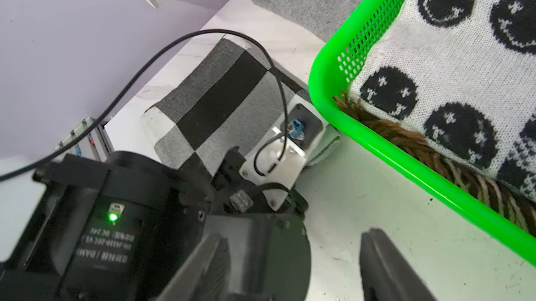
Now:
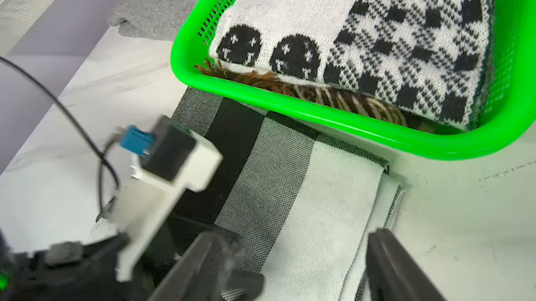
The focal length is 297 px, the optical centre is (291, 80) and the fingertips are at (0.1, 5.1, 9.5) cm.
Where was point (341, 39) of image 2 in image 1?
[531, 134]
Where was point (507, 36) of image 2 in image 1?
out of view
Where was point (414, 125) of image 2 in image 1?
out of view
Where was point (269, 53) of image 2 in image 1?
[425, 114]
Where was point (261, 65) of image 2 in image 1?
[412, 124]
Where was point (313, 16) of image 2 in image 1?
[486, 85]
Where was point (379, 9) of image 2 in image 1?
out of view
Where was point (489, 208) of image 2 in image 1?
out of view
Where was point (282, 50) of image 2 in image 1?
[445, 117]
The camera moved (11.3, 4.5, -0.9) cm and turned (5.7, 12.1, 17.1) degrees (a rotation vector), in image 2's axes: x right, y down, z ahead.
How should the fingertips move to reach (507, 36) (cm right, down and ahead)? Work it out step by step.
Match in image 1: out of view, so can't triangulate
Depth by eye ≈ 26.3 cm
Right of the camera ≈ 19.2 cm
Down from the camera ≈ -3.6 cm
From the fingertips = (right, down, depth) - fingertips = (19.2, -3.6, 26.3) - (0.1, 5.1, 9.5) = (19.1, -8.7, 16.8) cm
Between the fingers? no
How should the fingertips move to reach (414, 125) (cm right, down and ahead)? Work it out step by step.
Match in image 1: out of view, so can't triangulate
Depth by eye ≈ 26.3 cm
Right of the camera ≈ 10.9 cm
Down from the camera ≈ 3.8 cm
From the fingertips = (right, down, depth) - fingertips = (10.9, 3.8, 26.3) - (0.1, 5.1, 9.5) = (10.8, -1.3, 16.8) cm
Between the fingers? no
